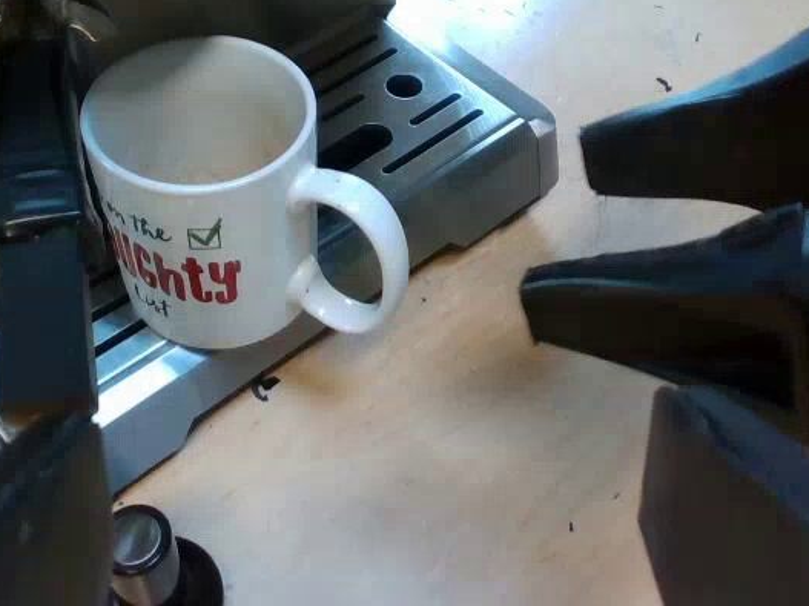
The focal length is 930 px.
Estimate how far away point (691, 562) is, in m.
0.107
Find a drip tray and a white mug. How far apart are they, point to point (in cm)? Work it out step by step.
Drip tray: pixel (459, 149), depth ≈ 44.6 cm
White mug: pixel (200, 126), depth ≈ 35.3 cm
Offset across the image ≈ 11.0 cm
Depth offset = 44.6 − 35.3 = 9.3 cm
Straight-line distance = √(offset across the image² + depth offset²) = √(11.0² + 9.3²) = 14.4 cm
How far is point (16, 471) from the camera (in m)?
0.097
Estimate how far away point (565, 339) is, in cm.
24.7
